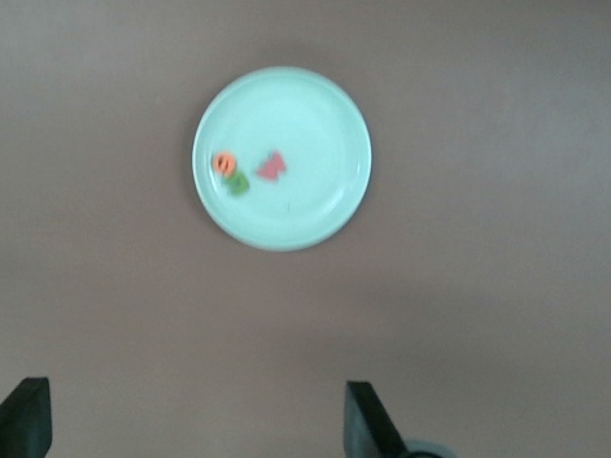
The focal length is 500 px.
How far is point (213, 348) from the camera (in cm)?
61.6
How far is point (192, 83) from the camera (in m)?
0.57
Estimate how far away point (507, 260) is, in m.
0.59
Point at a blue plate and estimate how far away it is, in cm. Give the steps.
Location: (282, 129)
Edges: (282, 68), (282, 249)
Size in pixels = 249 - 68 = 181 px
True size ~ 20.3 cm
Distance from the camera = focal length * true size / size in pixels = 500 * 20.3 / 181 = 56.1 cm
